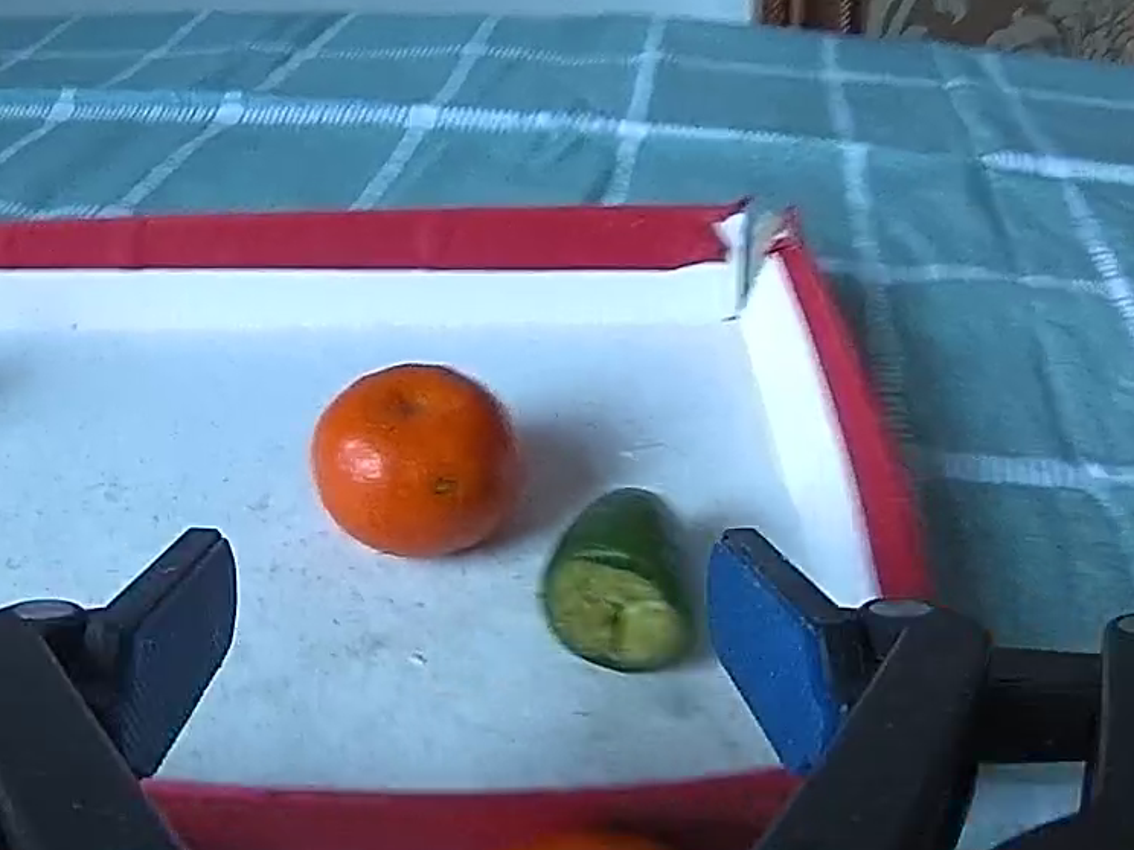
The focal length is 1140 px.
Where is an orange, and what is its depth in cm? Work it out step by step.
Pixel: (412, 450)
Edges: (311, 460), (518, 460)
Apparent size = 518 - 311 = 207 px
Real size ≈ 4.4 cm
Depth = focal length · real size / apparent size = 1140 · 4.4 / 207 = 24.2 cm
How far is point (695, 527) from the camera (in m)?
0.249
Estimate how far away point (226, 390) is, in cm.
30.0
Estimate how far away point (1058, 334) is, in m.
0.317
